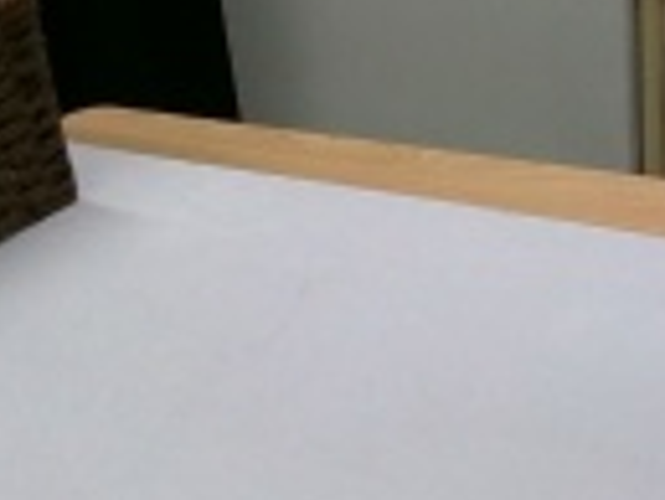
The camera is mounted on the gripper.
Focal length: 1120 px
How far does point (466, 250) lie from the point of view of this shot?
Point (466, 250) sits about 19.5 inches away.
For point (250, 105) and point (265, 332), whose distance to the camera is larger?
point (250, 105)
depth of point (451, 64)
It's roughly 66.9 inches from the lens.
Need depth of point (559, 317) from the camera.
17.1 inches, roughly.
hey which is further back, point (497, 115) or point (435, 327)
Point (497, 115) is further away.
